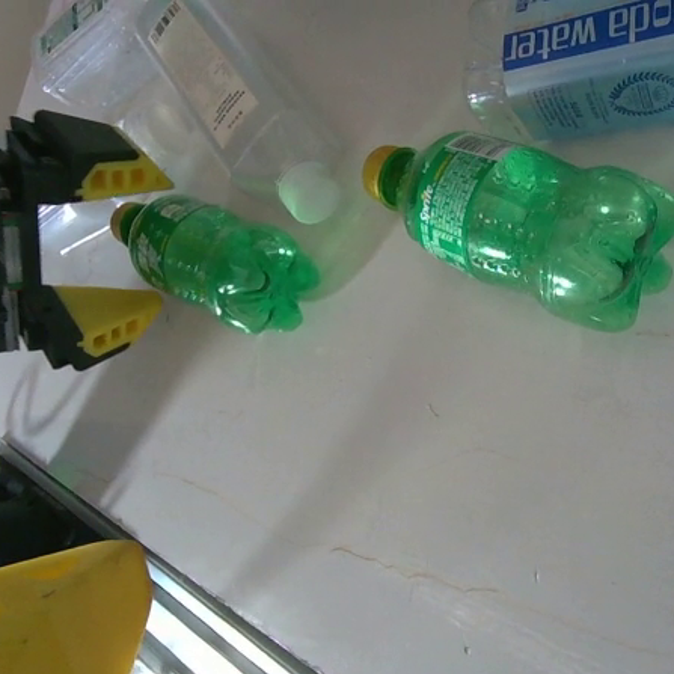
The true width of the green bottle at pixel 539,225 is 5.7 cm.
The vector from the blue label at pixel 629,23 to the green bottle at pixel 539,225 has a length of 8.4 cm.
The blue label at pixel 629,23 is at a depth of 22.2 cm.
